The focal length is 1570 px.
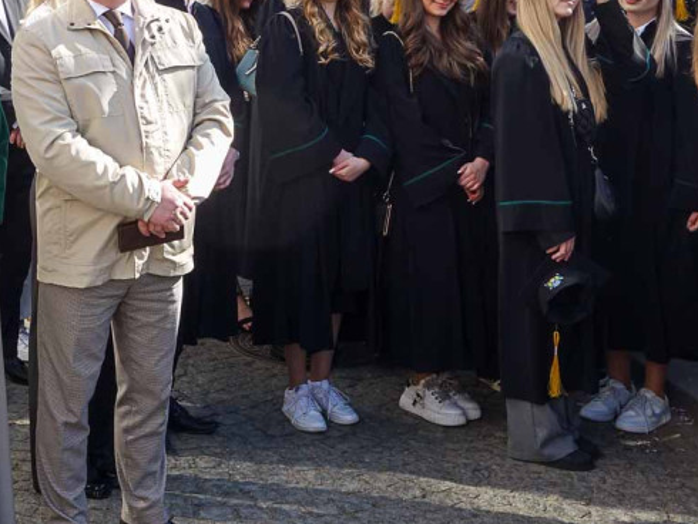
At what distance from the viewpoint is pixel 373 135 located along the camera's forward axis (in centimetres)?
704

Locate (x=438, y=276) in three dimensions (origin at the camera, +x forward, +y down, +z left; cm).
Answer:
(712, 7, -40)

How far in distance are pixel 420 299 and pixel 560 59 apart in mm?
1345

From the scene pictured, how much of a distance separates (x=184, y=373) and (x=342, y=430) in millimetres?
1277

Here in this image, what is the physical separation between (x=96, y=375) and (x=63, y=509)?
17.4 inches

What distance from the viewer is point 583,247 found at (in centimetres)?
666

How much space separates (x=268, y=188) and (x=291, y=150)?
25 centimetres

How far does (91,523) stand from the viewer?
5582 millimetres

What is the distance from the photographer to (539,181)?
20.7ft

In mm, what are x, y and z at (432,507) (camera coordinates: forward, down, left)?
(5893, 910, -306)

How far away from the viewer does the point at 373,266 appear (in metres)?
7.29

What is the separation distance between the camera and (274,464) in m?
6.38

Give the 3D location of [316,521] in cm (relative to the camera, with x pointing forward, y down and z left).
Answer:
(566, 93, 12)

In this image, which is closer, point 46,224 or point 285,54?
point 46,224

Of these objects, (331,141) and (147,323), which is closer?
(147,323)

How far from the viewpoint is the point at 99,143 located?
488 cm

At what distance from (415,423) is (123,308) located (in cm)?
230

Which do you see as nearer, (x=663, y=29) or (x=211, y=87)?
(x=211, y=87)

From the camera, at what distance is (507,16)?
7.35 m

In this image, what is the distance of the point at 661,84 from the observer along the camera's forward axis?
272 inches

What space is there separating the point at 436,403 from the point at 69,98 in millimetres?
2853
